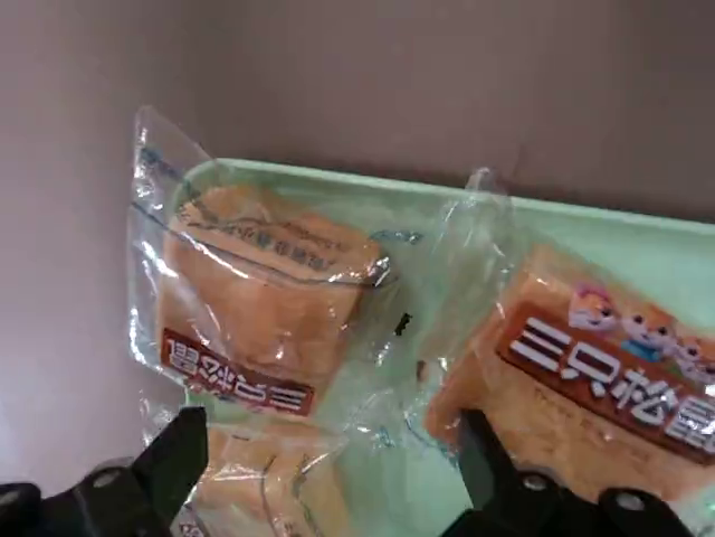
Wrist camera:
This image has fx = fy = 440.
The Euclidean distance from the gripper fingertips to the green tray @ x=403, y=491 is 9.1 cm.
In this image, the bread pack @ x=592, y=383 sits on the gripper's right.
Aligning the fingers with the bread pack @ x=592, y=383, as seen in the wrist camera, takes a vertical move of 2.1 cm up.
